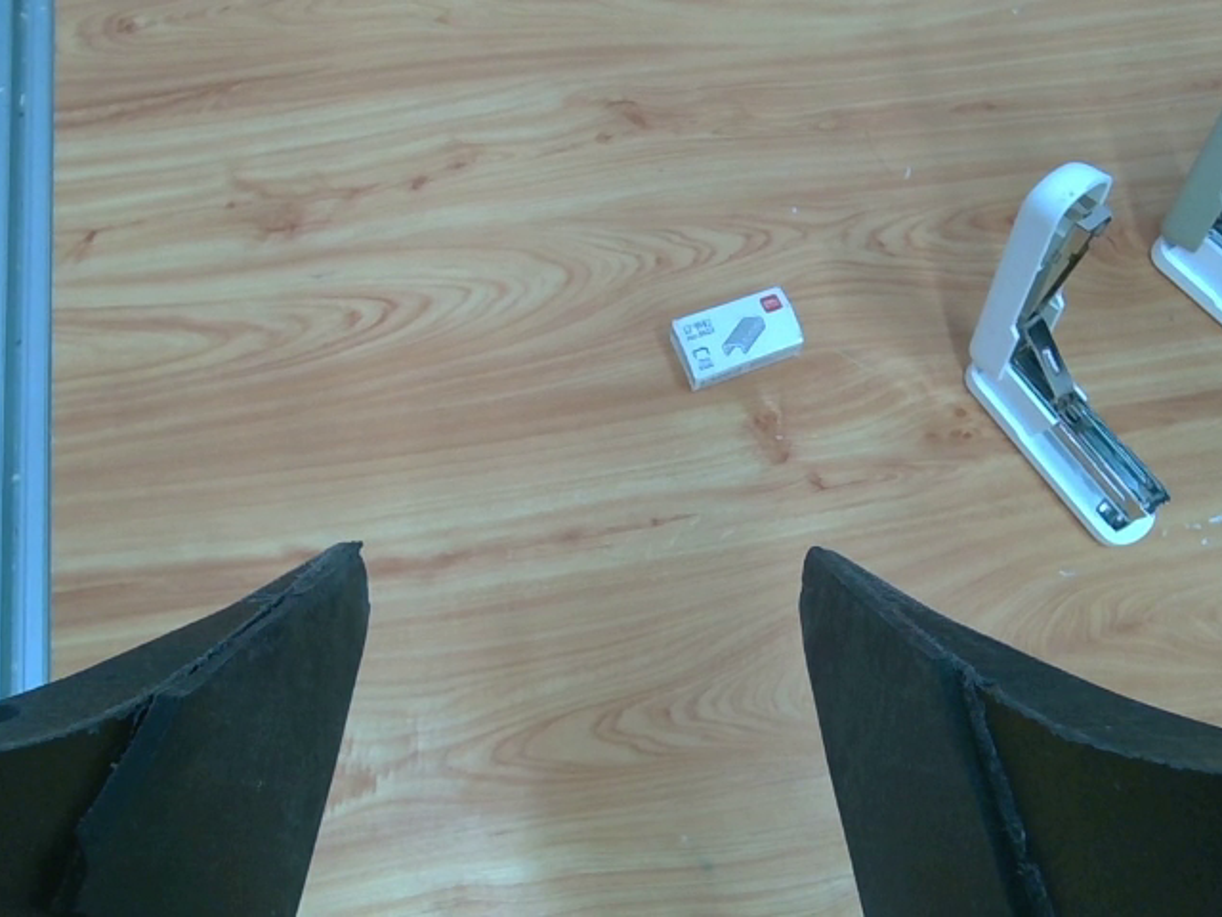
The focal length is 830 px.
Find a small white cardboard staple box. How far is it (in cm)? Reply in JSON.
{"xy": [739, 335], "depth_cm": 37.3}
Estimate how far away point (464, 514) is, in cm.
36.5
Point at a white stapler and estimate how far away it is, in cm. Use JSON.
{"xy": [1022, 383], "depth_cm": 36.1}
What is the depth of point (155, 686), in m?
0.083
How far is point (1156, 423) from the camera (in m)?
0.387
